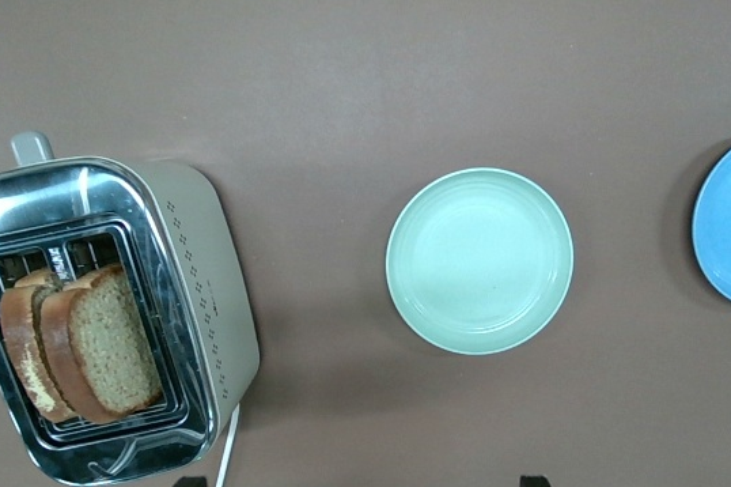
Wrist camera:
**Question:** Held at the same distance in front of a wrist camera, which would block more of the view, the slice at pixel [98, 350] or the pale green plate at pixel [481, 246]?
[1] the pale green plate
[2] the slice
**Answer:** 1

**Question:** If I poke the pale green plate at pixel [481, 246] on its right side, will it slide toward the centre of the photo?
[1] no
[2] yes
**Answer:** 2

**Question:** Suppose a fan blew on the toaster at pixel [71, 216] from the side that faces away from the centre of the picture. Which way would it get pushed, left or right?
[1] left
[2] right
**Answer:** 2

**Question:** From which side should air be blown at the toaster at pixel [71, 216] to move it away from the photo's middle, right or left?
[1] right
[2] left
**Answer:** 1

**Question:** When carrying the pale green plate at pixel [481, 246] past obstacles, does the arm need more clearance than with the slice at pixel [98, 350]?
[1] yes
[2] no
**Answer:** 1

